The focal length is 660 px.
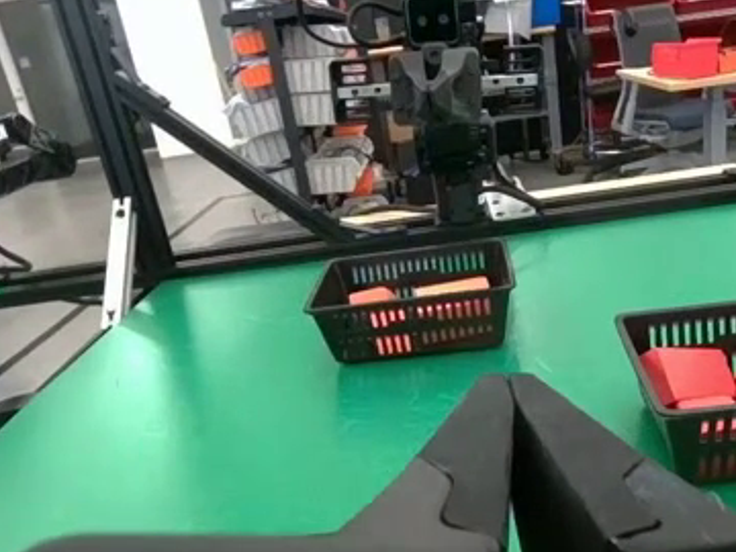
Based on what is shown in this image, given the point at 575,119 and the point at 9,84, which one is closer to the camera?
the point at 575,119

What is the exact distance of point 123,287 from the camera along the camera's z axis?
71.8 cm

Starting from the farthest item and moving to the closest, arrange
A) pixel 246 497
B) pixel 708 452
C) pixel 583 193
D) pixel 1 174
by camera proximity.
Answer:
pixel 1 174 > pixel 583 193 > pixel 246 497 > pixel 708 452

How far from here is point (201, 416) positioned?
46.4 cm

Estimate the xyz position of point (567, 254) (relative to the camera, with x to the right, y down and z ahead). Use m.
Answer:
(0.193, -0.021, 0.622)

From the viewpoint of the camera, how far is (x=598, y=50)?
12.275ft

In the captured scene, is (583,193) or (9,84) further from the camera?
(9,84)

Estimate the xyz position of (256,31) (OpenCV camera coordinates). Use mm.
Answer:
(-448, -1004, 2803)

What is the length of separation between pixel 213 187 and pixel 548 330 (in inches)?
168.11

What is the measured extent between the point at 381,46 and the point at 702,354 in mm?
389

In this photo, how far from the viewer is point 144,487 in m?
0.396

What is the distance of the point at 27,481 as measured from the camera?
0.430m

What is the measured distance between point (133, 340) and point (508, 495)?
60.2 centimetres

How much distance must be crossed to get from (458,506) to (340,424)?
36.6 cm

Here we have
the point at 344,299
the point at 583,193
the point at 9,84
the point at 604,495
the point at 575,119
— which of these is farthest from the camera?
the point at 9,84

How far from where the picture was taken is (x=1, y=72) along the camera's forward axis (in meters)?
4.316

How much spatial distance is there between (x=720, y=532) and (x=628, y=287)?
0.509 meters

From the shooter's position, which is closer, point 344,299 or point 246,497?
point 246,497

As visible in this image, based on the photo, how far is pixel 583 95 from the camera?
3727 mm

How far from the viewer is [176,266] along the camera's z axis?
2.600 ft

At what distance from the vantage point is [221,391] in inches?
19.48

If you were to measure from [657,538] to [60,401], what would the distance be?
0.546m

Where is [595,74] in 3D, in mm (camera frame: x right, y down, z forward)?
(1339, -1181, 3768)
